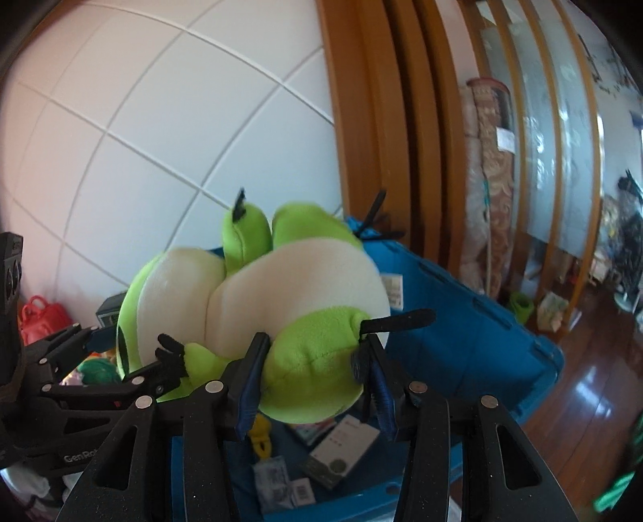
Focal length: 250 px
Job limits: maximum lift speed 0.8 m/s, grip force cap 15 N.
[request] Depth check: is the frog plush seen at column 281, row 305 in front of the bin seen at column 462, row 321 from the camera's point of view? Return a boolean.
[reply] true
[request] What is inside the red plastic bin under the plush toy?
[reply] The bin is blue rather than red, and it holds small boxes and packaged items.
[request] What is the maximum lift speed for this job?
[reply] The maximum lift speed is 0.8 m/s.
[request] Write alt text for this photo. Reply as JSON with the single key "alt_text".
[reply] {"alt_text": "Black gripper jaws around a green and white plush toy above a blue plastic bin holding small items."}
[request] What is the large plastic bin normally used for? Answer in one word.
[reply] Storage
